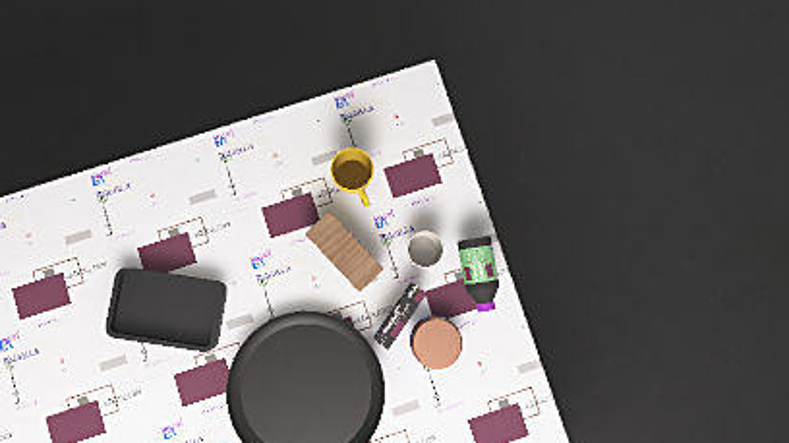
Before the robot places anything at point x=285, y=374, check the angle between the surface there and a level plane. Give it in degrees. 0
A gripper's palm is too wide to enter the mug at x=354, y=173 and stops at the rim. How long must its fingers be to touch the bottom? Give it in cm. 8
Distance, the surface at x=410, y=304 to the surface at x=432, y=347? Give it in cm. 8
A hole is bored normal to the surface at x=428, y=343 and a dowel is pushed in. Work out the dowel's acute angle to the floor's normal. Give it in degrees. 0
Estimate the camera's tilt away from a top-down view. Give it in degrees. 5
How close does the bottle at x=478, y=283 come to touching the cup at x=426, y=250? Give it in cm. 3
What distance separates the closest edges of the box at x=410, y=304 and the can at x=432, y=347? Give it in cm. 2
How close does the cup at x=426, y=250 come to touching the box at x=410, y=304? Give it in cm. 3
